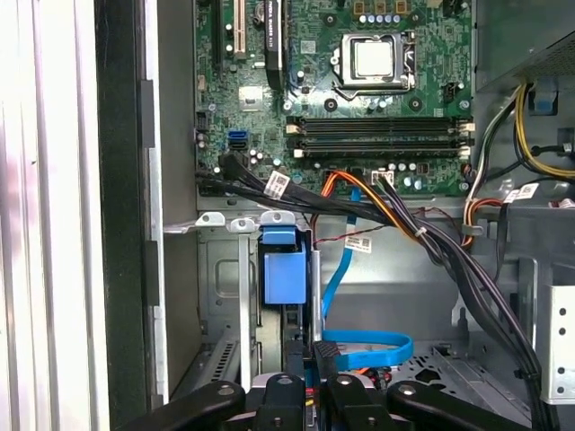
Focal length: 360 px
more distant: the spot at (x=361, y=327) or the disk @ (x=283, y=279): The spot at (x=361, y=327).
the spot at (x=157, y=73) z distance from camera: 0.170 m.
3D dist the disk @ (x=283, y=279) to the spot at (x=394, y=70): 0.228 m.
the spot at (x=291, y=324) distance from viewpoint: 0.190 m.
depth of the spot at (x=96, y=266): 0.346 m.
the spot at (x=394, y=70) range from camera: 0.310 m.
